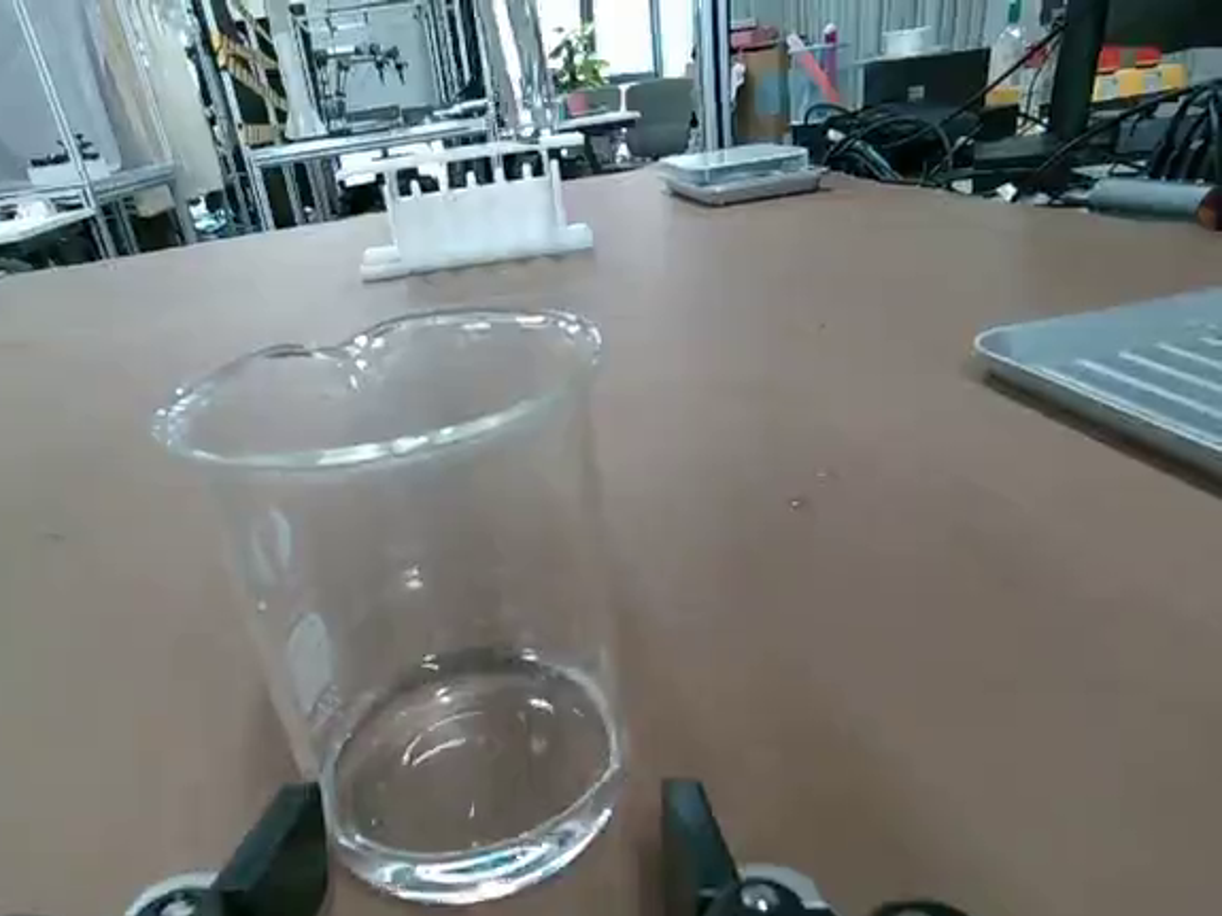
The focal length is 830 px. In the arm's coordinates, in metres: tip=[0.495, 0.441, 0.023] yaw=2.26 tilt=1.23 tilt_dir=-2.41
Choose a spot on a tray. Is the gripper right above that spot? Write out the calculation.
Tray: pixel (1133, 366)
Going straight down, the gripper lands at: (511, 861)
Error right in the picture ≈ 0.256 m
Error up in the picture ≈ 0.219 m
Picture right, in the arm's axes = (cos(yaw), sin(yaw)) = (cos(2.26), sin(2.26)) = (-0.636, 0.772)
Picture up, in the arm's axes = (-sin(yaw), cos(yaw)) = (-0.772, -0.636)
Move = error right × picture right + error up × picture up = 0.256 × (-0.636, 0.772) + 0.219 × (-0.772, -0.636) = (-0.332, 0.058) m
New position = tip + move = (0.495, 0.441) + (-0.332, 0.058) = (0.163, 0.499) m
Distance to move = √((-0.332)² + 0.058²) = 0.337 m
Lined up (within 0.02 m)? 0.337 ≥ 0.02, so no
